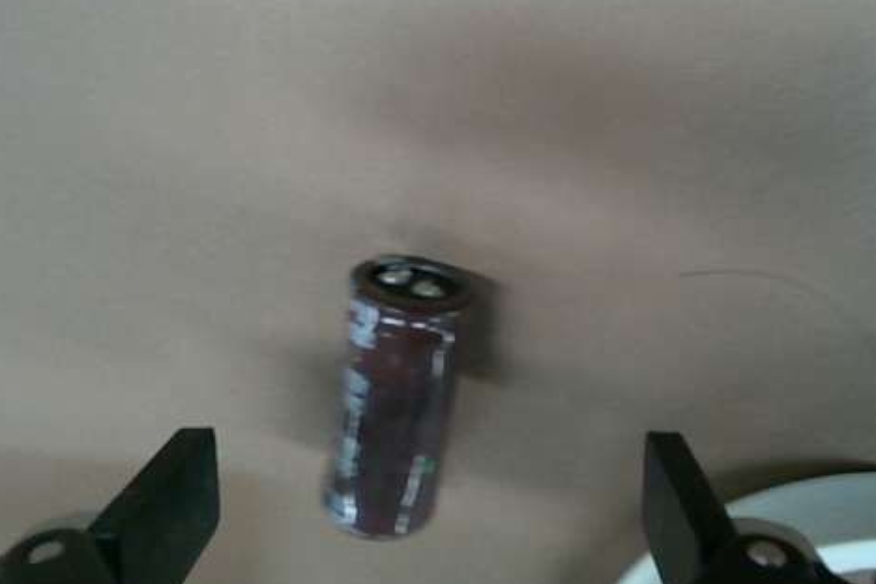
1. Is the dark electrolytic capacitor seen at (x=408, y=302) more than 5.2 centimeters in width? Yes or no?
No.
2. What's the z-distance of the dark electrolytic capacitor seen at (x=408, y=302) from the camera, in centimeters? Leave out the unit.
16.2
